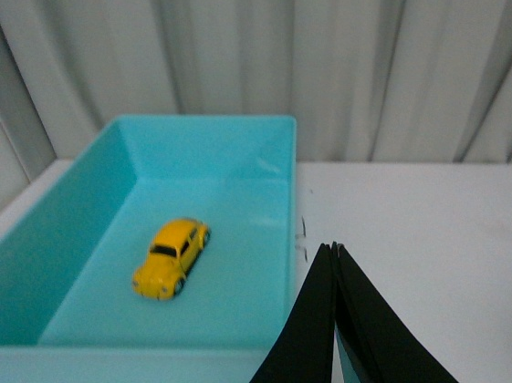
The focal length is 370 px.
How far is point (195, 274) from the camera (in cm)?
39.1
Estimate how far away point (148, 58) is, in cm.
47.8
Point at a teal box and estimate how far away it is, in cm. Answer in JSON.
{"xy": [76, 324], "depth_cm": 34.6}
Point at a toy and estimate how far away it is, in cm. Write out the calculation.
Pixel: (179, 242)
Opposite edges: (149, 296), (192, 219)
Size in pixels = √((192 − 149)² + (296 − 219)²) = 88 px
Real size ≈ 9.1 cm
Distance from the camera = focal length × real size ÷ size in pixels = 370 × 9.1 ÷ 88 = 38.3 cm
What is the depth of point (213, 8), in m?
0.441
